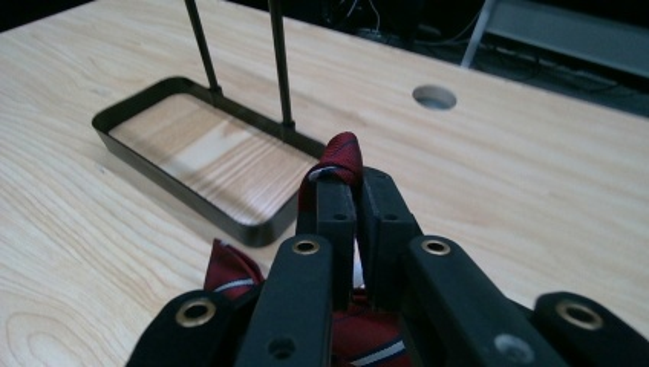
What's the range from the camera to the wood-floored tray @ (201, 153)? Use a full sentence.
From the viewpoint of this photo, the wood-floored tray @ (201, 153) is 28.9 cm away.

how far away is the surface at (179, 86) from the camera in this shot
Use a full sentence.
In this image, the depth of the surface at (179, 86) is roughly 34.1 cm.

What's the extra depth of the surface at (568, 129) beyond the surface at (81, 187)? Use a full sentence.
Along the optical axis, the surface at (568, 129) is offset behind the surface at (81, 187) by 7.1 cm.

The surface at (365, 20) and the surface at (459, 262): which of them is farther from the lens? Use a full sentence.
Of the surface at (365, 20) and the surface at (459, 262), the one farther from the camera is the surface at (365, 20).

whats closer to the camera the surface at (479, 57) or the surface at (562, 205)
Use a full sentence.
Of the surface at (479, 57) and the surface at (562, 205), the lower depth value goes to the surface at (562, 205).

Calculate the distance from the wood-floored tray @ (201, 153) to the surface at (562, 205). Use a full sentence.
In the real scene, the wood-floored tray @ (201, 153) and the surface at (562, 205) are separated by 30.9 cm, point to point.

